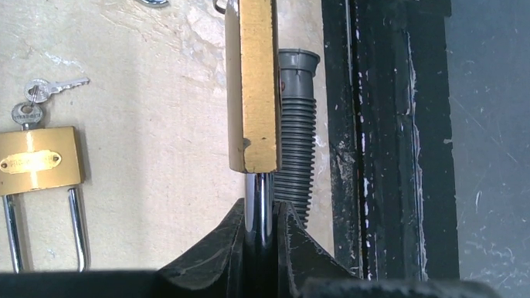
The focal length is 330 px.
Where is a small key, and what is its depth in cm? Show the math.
Location: (26, 111)
Edge pixels: (18, 123), (37, 104)
Apparent size = √((37 − 18)² + (123 − 104)²) = 27 px
Actual size ≈ 1.9 cm
Distance = focal length × actual size / apparent size = 330 × 1.9 / 27 = 23.2 cm
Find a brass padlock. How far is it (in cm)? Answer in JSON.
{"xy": [33, 154], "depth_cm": 24.2}
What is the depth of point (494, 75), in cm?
40.0
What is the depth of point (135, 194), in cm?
27.6
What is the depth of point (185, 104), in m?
0.295
